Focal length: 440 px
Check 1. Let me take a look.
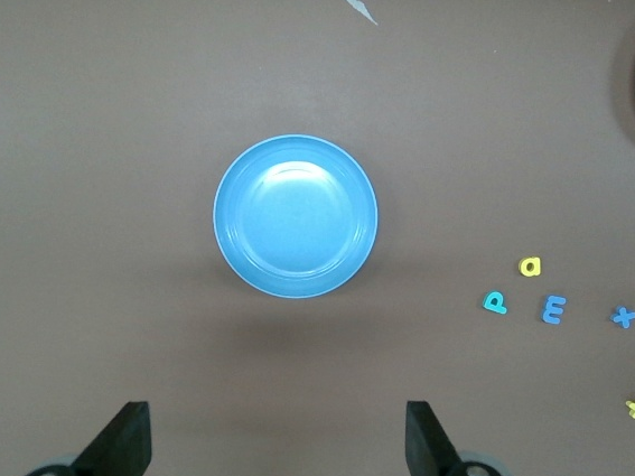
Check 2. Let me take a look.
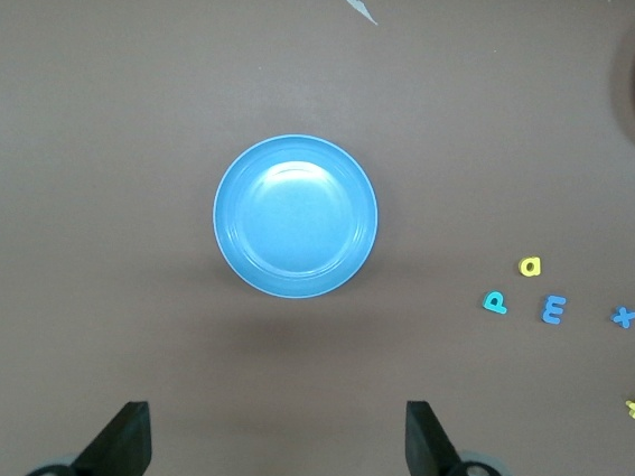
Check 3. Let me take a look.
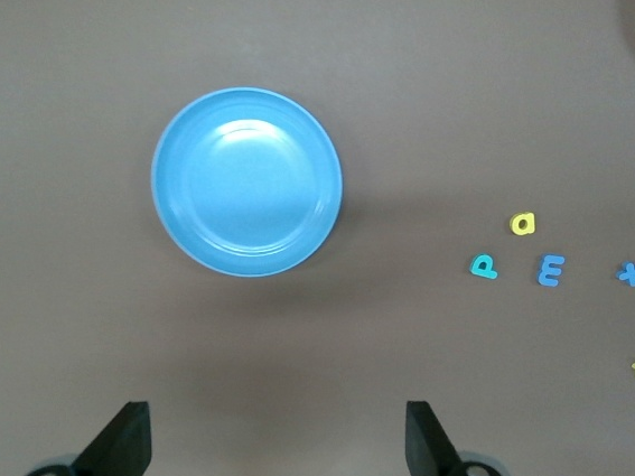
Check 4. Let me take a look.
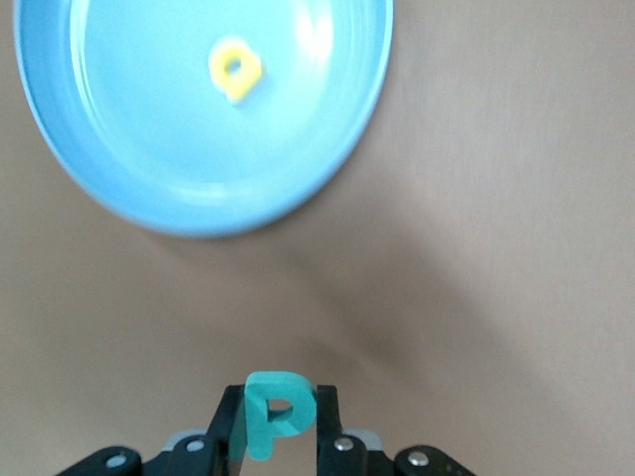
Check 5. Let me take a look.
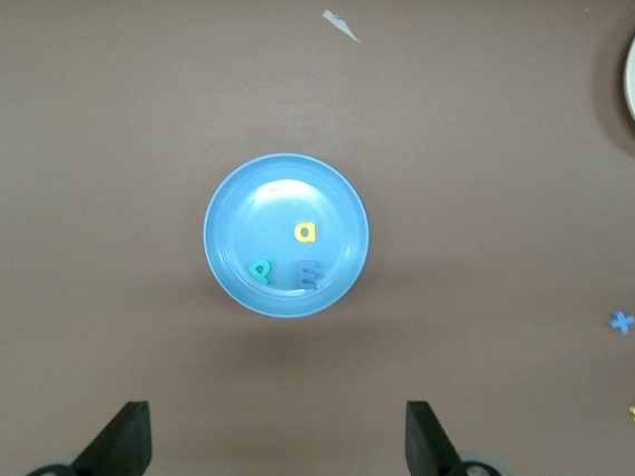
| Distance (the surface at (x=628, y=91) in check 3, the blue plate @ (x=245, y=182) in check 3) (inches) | 16 |
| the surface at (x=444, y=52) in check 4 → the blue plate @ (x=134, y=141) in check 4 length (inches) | 7 |
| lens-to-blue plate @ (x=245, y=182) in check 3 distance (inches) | 19 |
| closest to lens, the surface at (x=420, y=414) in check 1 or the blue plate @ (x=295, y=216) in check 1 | surface at (x=420, y=414) in check 1 |
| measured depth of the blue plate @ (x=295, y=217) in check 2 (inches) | 21 |
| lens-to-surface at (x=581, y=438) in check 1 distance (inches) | 24 |
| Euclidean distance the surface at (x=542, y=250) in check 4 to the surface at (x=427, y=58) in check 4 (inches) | 4 |
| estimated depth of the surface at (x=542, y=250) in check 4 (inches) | 9 |
